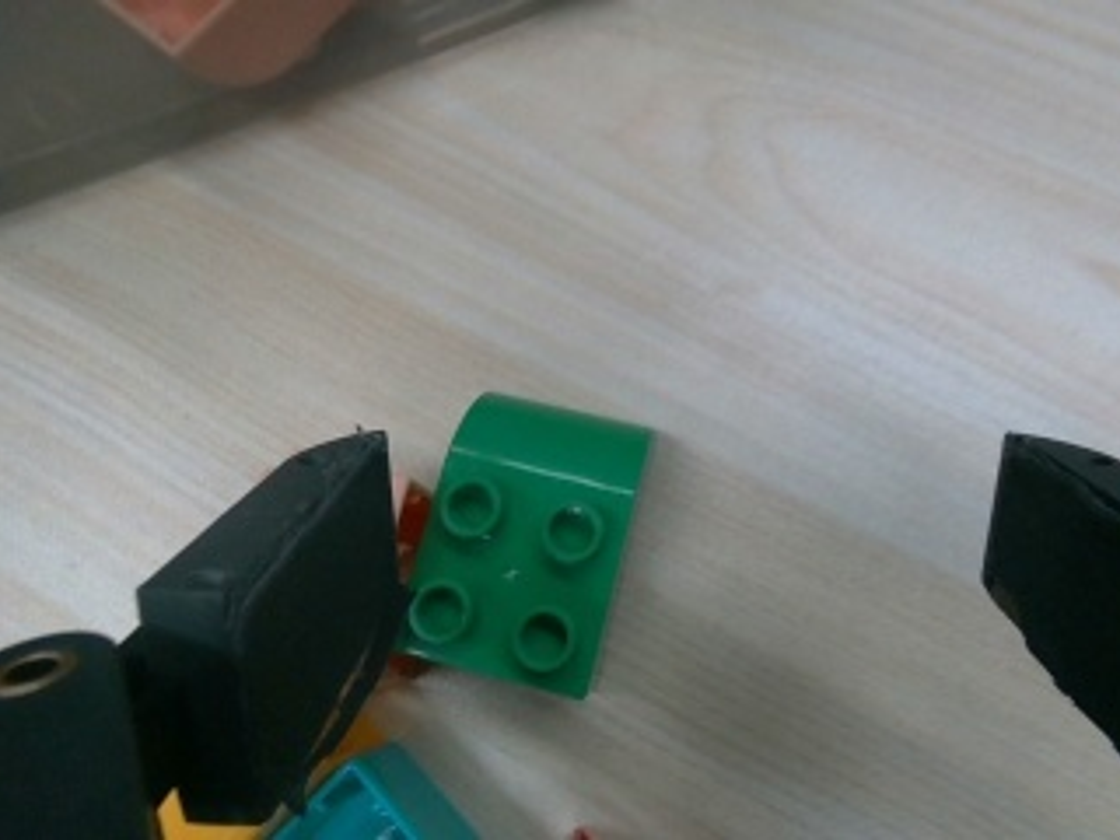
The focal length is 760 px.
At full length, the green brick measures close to 0.04 m.
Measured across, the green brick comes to 0.03 m.
